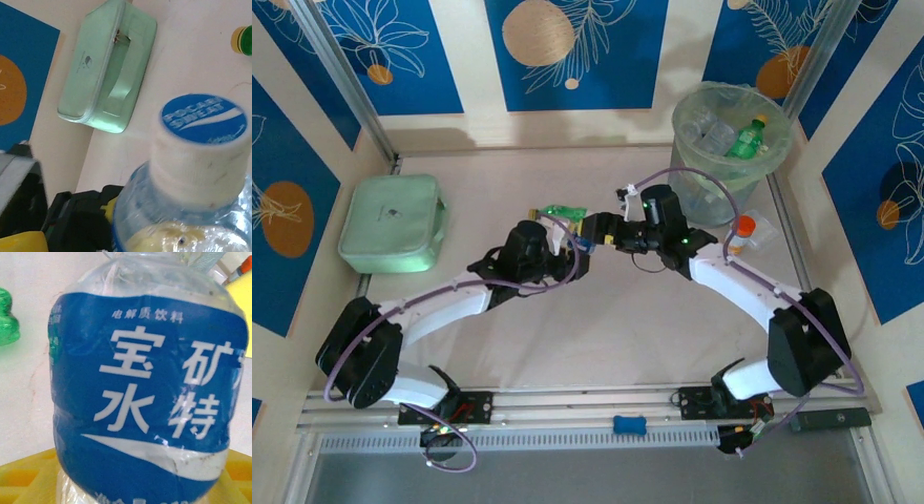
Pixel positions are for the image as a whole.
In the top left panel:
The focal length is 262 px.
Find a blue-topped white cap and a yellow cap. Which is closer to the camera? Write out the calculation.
Blue-topped white cap: pixel (204, 121), depth ~ 7.7 cm
Yellow cap: pixel (238, 36), depth ~ 29.4 cm
Compare the depths: 7.7 < 29.4
Answer: blue-topped white cap
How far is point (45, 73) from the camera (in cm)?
62.9
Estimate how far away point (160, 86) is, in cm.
46.7
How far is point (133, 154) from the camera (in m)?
0.493
